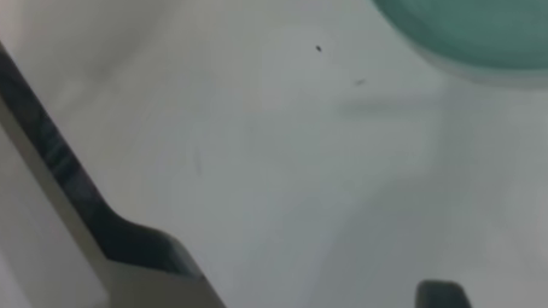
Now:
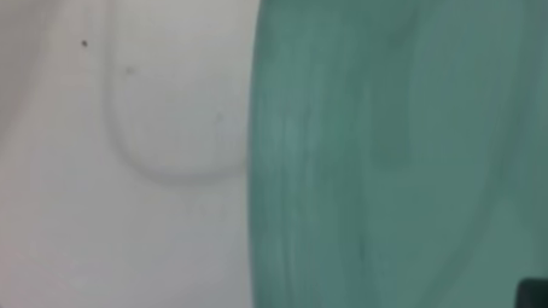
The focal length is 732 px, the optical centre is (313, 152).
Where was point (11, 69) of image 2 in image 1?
[237, 65]
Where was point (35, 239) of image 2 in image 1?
[242, 220]
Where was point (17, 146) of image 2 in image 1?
[234, 134]
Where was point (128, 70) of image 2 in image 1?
[359, 90]
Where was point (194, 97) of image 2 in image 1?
[424, 126]
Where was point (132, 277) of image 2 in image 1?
[338, 271]
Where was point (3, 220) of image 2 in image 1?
[210, 196]
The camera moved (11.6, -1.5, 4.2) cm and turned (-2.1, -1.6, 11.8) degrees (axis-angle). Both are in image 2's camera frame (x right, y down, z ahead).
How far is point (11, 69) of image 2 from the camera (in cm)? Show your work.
In image 1: (237, 65)
Lens distortion: small
With the camera's turn undone = (237, 65) rotated by (2.1, 1.6, -11.8) degrees = (238, 53)
Shift in x = 238 - 11 = 227 px
Pixels from centre = 238 - 313 = -75 px
Depth = (focal length * move right - pixels from centre * move ahead) / shift = (732 * 11.6 - (-75) * 4.2) / 227 = (8491.2 - (-315)) / 227 = 8806.2 / 227 = 38.8 cm
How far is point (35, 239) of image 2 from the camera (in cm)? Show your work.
In image 1: (242, 220)
Lens distortion: small
With the camera's turn undone = (242, 220) rotated by (2.1, 1.6, -11.8) degrees = (275, 204)
Shift in x = 275 - 35 = 240 px
Pixels from centre = 275 - 313 = -38 px
Depth = (focal length * move right - pixels from centre * move ahead) / shift = (732 * 11.6 - (-38) * 4.2) / 240 = (8491.2 - (-159.6)) / 240 = 8650.8 / 240 = 36.0 cm
